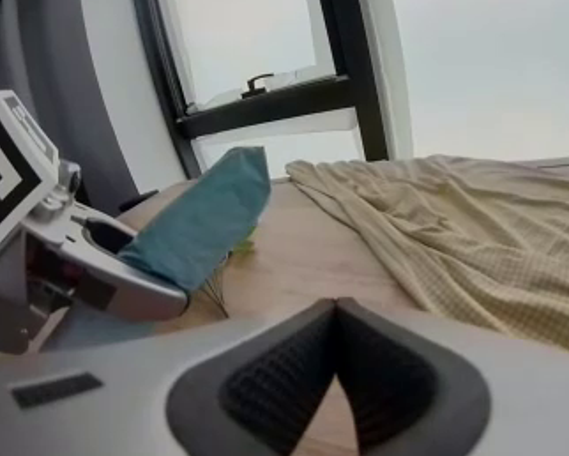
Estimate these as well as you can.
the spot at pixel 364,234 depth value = 335 mm.
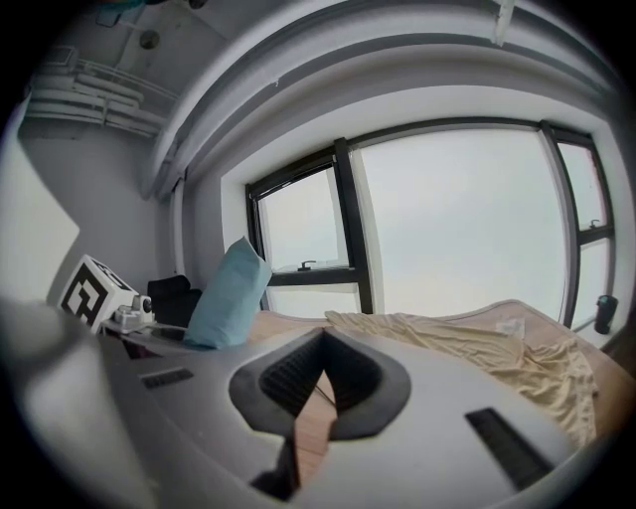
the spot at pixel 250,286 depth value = 153 mm.
